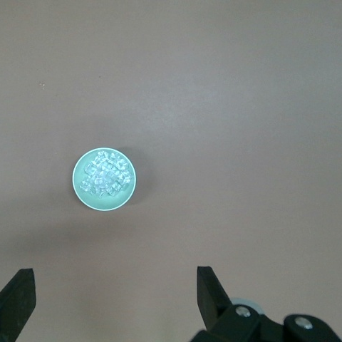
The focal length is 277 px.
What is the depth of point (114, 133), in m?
0.626
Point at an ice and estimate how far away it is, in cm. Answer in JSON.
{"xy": [106, 177], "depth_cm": 61.0}
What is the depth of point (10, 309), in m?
0.120
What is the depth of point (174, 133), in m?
0.626
